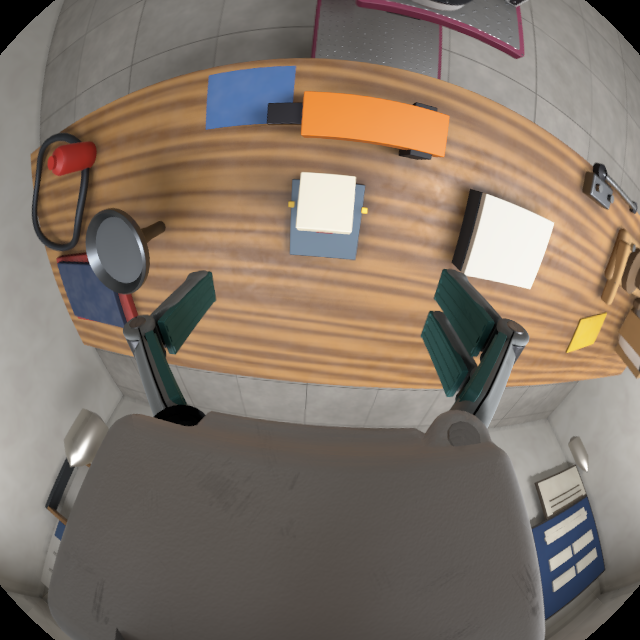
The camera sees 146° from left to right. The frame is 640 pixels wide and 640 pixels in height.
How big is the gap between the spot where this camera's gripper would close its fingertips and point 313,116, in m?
0.349

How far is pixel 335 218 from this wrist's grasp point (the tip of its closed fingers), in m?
0.214

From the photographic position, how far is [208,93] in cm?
32.0

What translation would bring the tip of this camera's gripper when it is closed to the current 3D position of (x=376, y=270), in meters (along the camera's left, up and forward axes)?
(-0.126, 0.098, 0.418)

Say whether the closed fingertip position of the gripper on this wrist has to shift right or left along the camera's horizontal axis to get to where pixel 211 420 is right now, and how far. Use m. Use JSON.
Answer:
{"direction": "left", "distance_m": 0.023}

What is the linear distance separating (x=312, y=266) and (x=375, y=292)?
6.31 inches

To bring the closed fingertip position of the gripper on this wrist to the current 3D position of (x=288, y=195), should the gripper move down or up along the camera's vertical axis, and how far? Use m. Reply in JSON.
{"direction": "up", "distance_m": 0.237}

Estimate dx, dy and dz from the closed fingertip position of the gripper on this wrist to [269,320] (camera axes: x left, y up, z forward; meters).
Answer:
(0.133, -0.015, 0.512)

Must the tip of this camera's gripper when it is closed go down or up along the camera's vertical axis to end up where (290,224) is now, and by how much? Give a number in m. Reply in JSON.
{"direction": "up", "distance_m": 0.177}

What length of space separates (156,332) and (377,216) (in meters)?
0.483

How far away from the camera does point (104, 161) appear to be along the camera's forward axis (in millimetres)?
377

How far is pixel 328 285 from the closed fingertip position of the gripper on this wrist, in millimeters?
451

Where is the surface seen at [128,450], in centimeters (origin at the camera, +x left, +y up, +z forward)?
(3.2, -2.2, 2.9)

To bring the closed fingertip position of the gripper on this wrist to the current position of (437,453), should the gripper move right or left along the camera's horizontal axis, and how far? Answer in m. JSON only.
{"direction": "right", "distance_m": 0.019}

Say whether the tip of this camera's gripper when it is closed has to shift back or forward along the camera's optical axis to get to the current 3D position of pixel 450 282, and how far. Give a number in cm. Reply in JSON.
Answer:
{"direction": "back", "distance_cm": 2.2}

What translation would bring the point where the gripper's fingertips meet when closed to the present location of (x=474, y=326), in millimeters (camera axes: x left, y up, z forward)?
(-60, -17, -43)

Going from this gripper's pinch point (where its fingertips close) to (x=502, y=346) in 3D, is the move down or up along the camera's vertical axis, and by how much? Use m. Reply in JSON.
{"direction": "down", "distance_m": 0.023}

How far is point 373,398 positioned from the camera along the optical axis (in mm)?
2069

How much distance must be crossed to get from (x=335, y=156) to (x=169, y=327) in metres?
0.460

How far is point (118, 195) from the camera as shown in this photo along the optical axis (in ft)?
1.435
